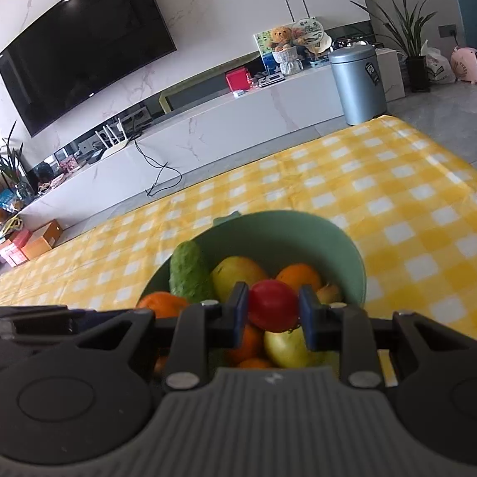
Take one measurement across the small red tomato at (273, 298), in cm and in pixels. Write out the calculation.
Physical span ≈ 2.5 cm
Opposite edges: (273, 279), (273, 332)
Apparent span = 332 - 279 = 53 px
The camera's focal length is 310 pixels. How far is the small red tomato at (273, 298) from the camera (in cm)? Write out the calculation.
Depth = focal length · physical span / apparent span = 310 · 2.5 / 53 = 14.6 cm
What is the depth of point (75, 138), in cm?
180.7
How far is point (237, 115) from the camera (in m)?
1.67
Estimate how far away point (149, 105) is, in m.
1.80
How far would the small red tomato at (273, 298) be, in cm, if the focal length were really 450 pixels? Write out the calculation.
Depth = focal length · physical span / apparent span = 450 · 2.5 / 53 = 21.2 cm
